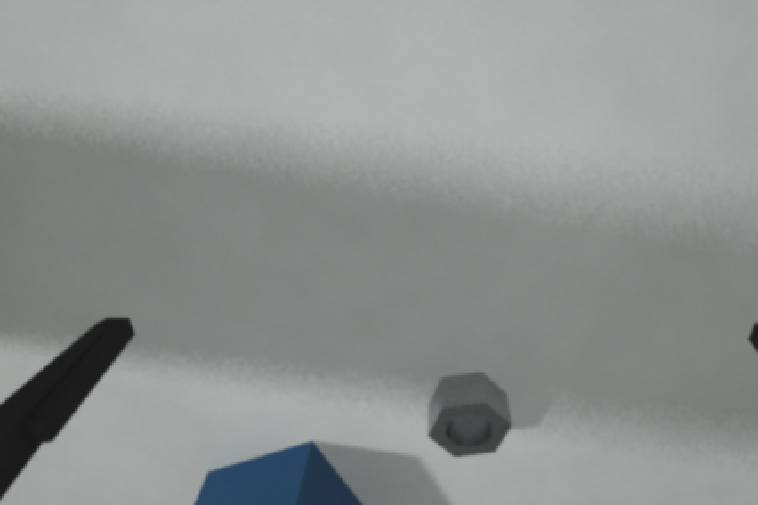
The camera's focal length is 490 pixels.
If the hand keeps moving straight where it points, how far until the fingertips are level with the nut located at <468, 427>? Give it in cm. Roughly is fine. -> 5 cm
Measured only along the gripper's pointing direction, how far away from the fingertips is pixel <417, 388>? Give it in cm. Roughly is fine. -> 6 cm
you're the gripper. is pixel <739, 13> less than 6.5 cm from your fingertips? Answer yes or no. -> no
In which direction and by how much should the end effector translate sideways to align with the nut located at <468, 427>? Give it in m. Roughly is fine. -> right 0.01 m
